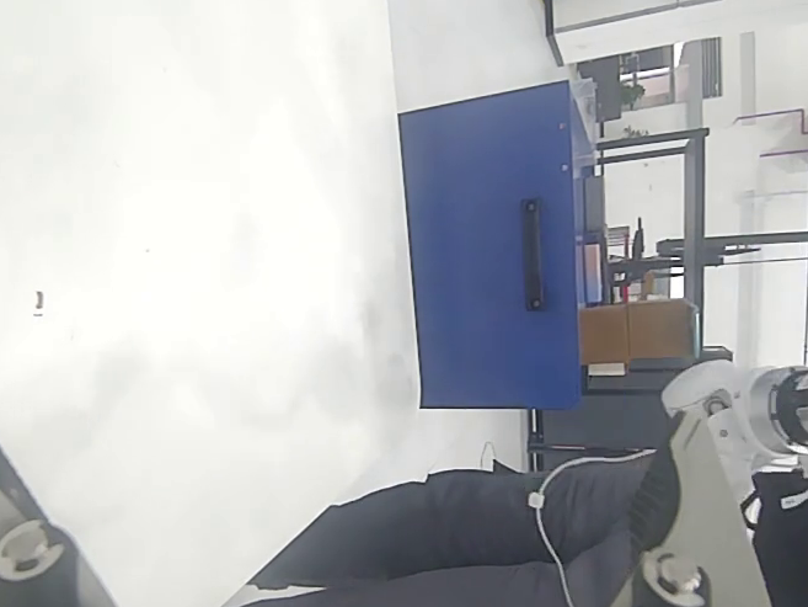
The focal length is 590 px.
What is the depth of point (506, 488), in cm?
100.8
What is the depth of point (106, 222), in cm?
30.6
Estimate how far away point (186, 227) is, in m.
0.362
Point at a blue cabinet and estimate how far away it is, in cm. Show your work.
Location: (492, 244)
Opposite edges: (492, 95), (516, 408)
Apparent size = sqrt((516 - 492)**2 + (408 - 95)**2) = 314 px
True size ~ 39.1 cm
Depth = focal length * true size / apparent size = 590 * 39.1 / 314 = 73.5 cm
